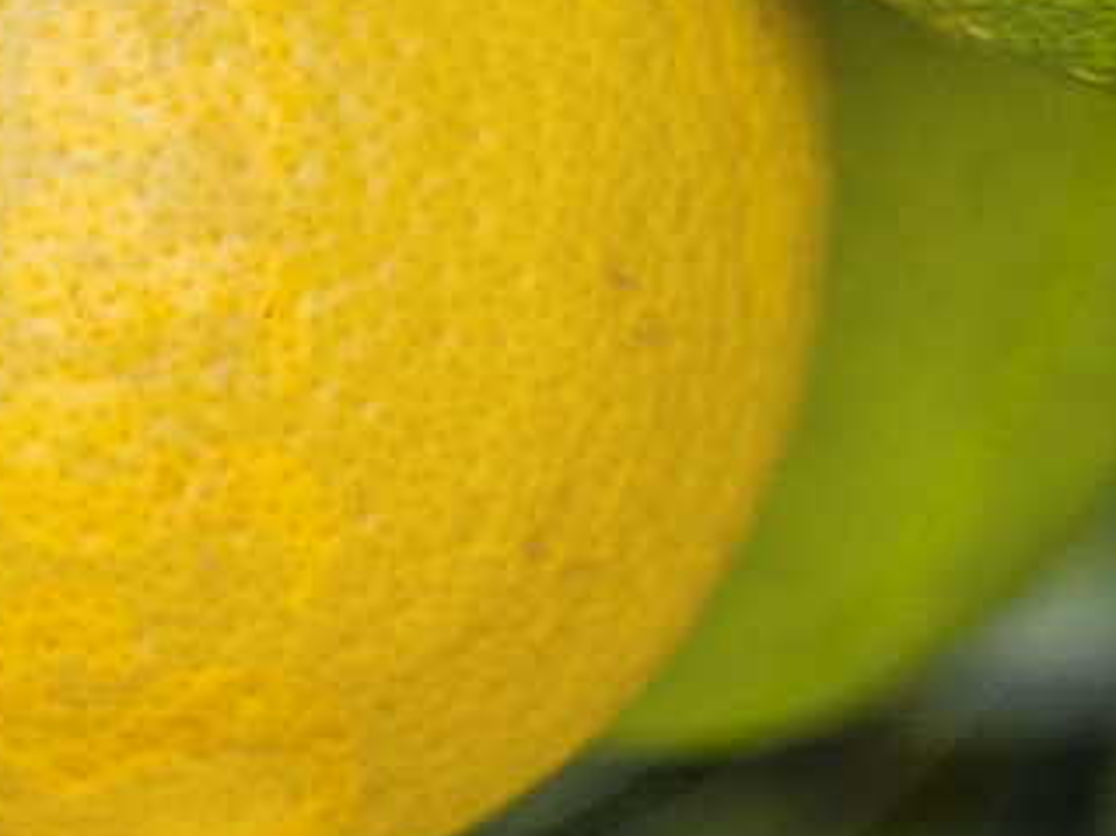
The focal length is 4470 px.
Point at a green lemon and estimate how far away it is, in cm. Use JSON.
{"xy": [956, 369], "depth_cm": 26.1}
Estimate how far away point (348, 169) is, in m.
0.209
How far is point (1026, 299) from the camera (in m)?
0.261
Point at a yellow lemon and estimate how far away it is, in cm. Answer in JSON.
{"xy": [120, 180], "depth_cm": 20.8}
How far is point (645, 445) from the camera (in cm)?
22.0
